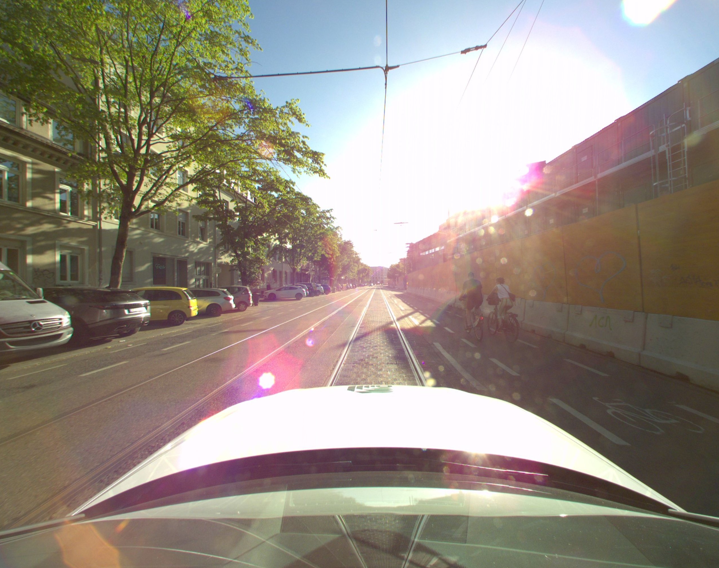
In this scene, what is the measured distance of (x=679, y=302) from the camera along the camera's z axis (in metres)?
4.38

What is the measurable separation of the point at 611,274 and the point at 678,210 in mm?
1689

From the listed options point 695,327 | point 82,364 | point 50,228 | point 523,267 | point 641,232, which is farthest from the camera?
point 50,228

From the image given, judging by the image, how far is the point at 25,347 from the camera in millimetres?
5700

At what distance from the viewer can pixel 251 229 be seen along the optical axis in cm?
2102

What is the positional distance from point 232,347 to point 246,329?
3334 millimetres

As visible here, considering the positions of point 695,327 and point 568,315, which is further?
point 568,315

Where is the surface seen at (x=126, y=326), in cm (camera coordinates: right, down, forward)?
(-704, 127, 851)

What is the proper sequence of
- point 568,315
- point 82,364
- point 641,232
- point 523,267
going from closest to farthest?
1. point 641,232
2. point 82,364
3. point 568,315
4. point 523,267

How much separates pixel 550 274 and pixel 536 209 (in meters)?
12.8

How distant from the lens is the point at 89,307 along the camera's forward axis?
798 cm

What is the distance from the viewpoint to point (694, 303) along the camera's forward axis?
13.7ft

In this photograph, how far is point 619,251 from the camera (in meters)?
5.43

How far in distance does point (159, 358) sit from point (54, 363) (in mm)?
2666

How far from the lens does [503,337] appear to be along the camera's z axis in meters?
7.61

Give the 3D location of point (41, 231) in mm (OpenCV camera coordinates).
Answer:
(-13599, -2230, 12071)

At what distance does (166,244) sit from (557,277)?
22.0m

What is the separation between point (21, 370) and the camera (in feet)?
19.6

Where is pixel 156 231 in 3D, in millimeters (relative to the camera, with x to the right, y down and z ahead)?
(-13307, -3415, 18350)

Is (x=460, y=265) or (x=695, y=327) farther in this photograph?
(x=460, y=265)

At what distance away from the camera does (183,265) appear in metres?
21.0

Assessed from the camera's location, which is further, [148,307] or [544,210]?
[544,210]

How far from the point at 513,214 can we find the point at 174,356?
68.1ft
